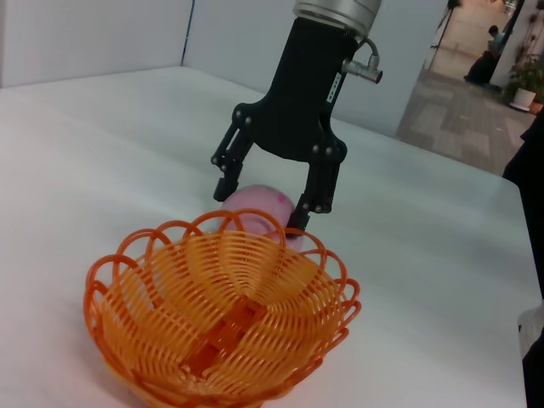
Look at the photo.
the spot at pixel (430,286) vs the spot at pixel (347,369) nearer ... The spot at pixel (347,369).
depth separation the spot at pixel (70,261) to the spot at pixel (48,36) ... 10.0 cm.
the spot at pixel (485,375) z distance from camera ... 12.7 cm.
camera range to the spot at pixel (72,148) ... 18.1 cm.
